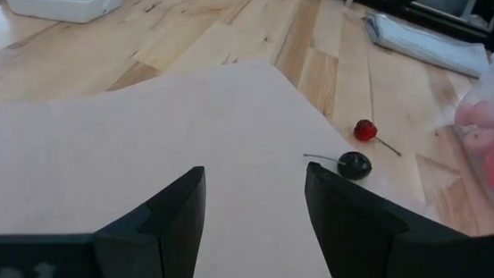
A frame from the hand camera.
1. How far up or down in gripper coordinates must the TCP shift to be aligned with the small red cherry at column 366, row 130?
down: 44 mm
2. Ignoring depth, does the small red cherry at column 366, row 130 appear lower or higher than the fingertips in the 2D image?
higher
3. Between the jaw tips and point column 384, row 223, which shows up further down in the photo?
point column 384, row 223
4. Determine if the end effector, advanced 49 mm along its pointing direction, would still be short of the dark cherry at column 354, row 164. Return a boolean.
true
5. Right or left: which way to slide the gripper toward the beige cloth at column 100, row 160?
left
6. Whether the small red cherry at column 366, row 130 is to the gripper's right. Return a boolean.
true
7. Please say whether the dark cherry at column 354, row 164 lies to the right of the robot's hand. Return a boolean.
true
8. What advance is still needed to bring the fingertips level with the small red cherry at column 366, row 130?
about 166 mm
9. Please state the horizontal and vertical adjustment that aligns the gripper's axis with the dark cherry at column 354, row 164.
right: 93 mm, down: 54 mm
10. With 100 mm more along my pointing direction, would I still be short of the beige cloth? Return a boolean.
false
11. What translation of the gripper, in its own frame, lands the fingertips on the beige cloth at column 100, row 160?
left: 99 mm, down: 35 mm, forward: 84 mm
